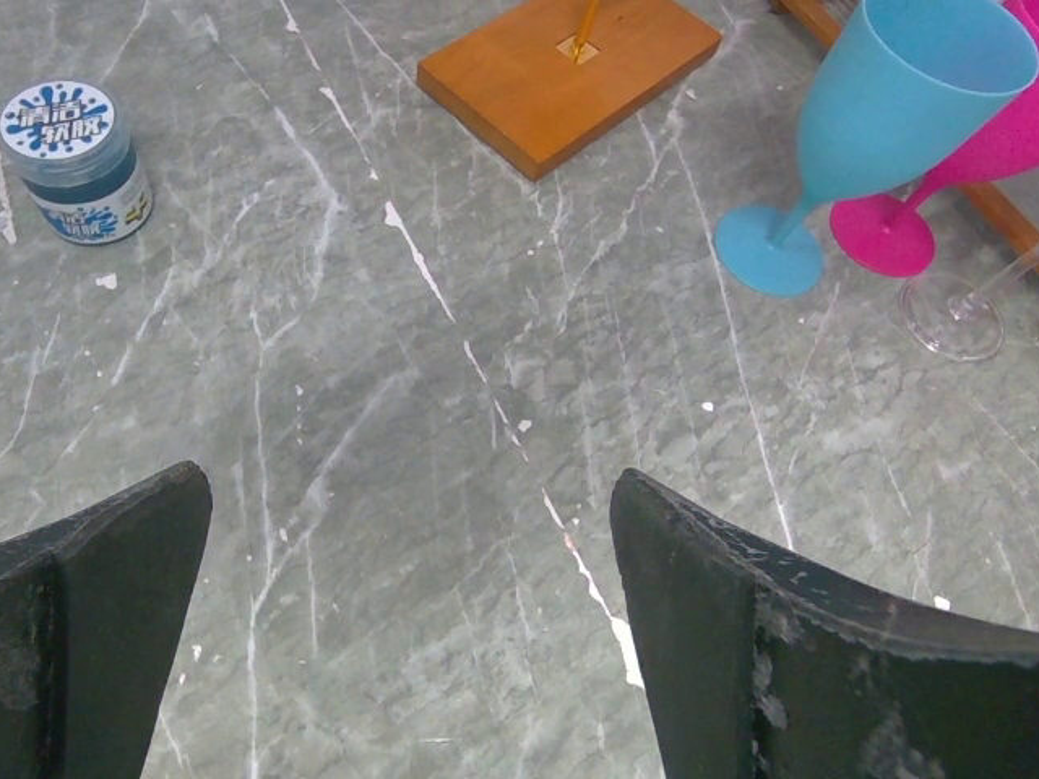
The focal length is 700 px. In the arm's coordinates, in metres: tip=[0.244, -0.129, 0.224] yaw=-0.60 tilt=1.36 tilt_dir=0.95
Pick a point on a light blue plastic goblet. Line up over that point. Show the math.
Light blue plastic goblet: pixel (913, 88)
Going straight down, the gripper lands at: (379, 632)
Offset right in the image ≈ 0.225 m
Offset up in the image ≈ 0.215 m
Image right, in the arm's axes = (cos(yaw), sin(yaw)) = (cos(-0.60), sin(-0.60)) = (0.825, -0.565)
Image up, in the arm's axes = (-sin(yaw), cos(yaw)) = (0.565, 0.825)
Move = offset right × image right + offset up × image up = 0.225 × (0.825, -0.565) + 0.215 × (0.565, 0.825) = (0.307, 0.050) m
New position = tip + move = (0.244, -0.129) + (0.307, 0.050) = (0.551, -0.079) m
Distance to move = √(0.307² + 0.050²) = 0.311 m
Lined up before moving (within 0.02 m)? 0.311 ≥ 0.02, so no
